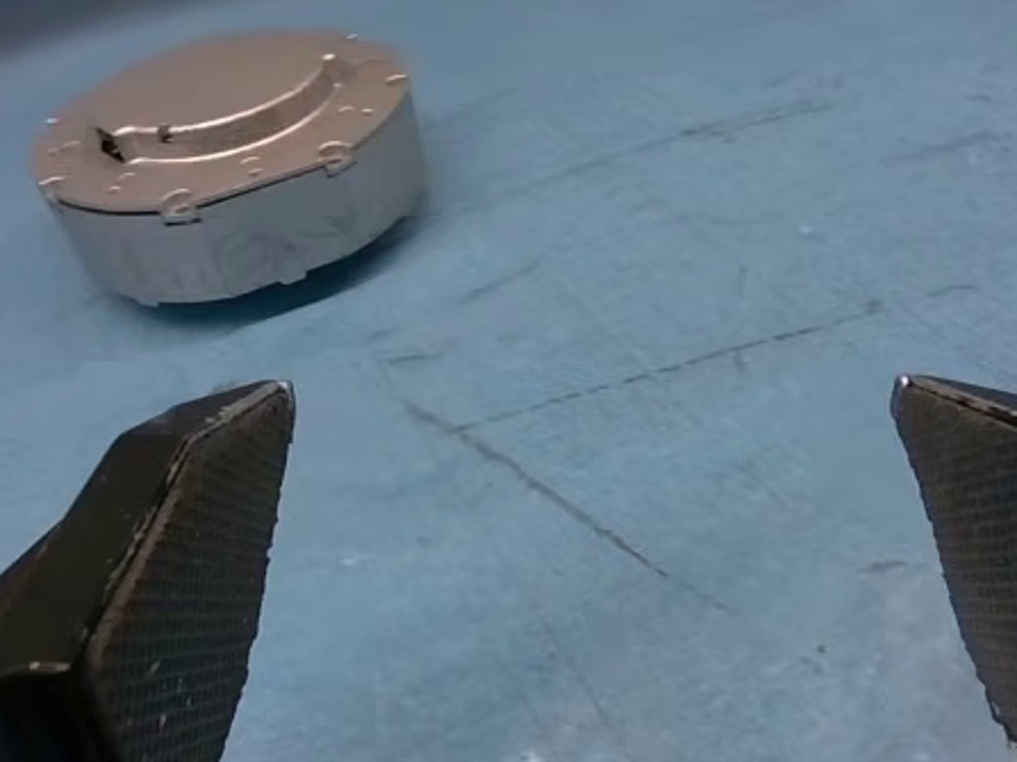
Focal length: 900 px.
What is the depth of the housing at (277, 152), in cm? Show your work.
Actual span ~ 8.8 cm
Edge pixels: (53, 209), (417, 118)
Span in the image = sqrt((417 - 53)**2 + (209 - 118)**2) = 375 px
Depth = focal length * actual span / span in the image = 900 * 8.8 / 375 = 21.1 cm
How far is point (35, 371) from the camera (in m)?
0.21
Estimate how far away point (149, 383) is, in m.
0.20
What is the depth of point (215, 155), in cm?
20.5
